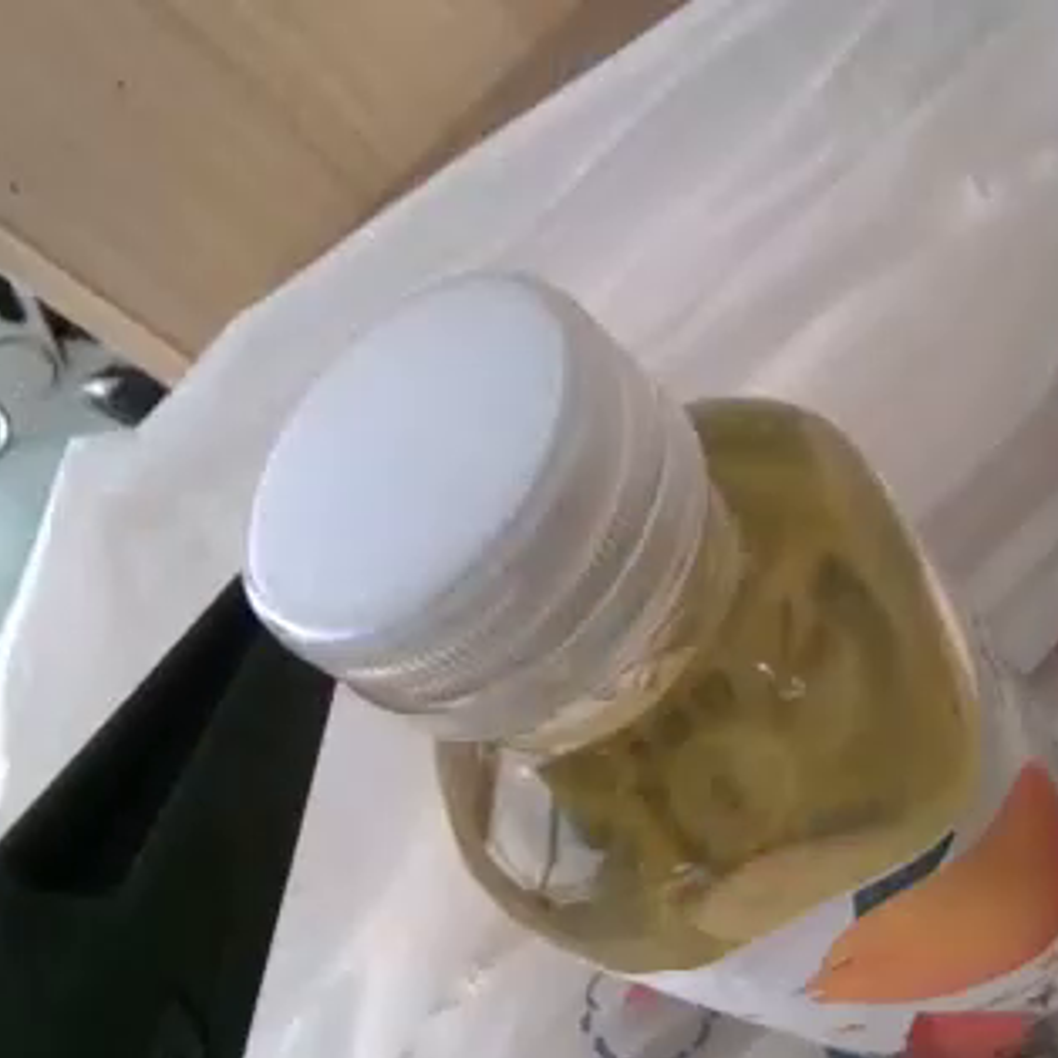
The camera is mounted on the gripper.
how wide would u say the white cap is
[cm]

3 cm.

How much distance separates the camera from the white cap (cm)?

8 cm.

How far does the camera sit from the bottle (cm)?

9 cm.

